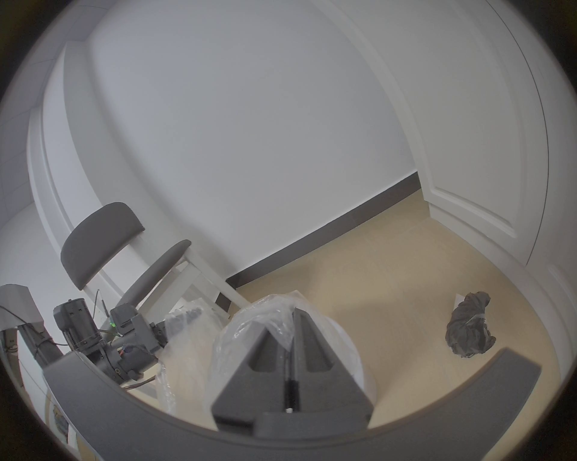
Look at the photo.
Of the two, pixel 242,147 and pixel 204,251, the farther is pixel 204,251.
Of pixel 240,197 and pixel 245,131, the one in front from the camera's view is pixel 245,131.
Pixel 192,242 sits 79 cm from the camera.
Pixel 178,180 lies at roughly 63 cm from the camera.
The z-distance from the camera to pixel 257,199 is 67 cm.
